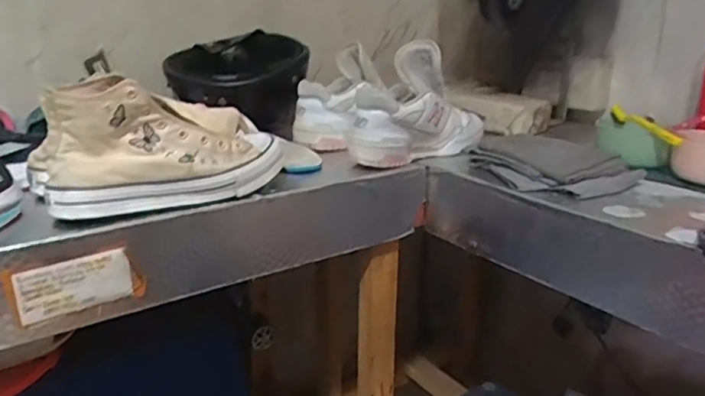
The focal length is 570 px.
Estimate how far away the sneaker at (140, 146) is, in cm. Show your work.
Edges: (30, 175), (279, 141)
Physical span parallel to the image plane: about 28.8 cm
Apparent span = sqrt((279 - 30)^2 + (175 - 141)^2) = 251 px
Distance = focal length * physical span / apparent span = 570 * 28.8 / 251 = 65.4 cm
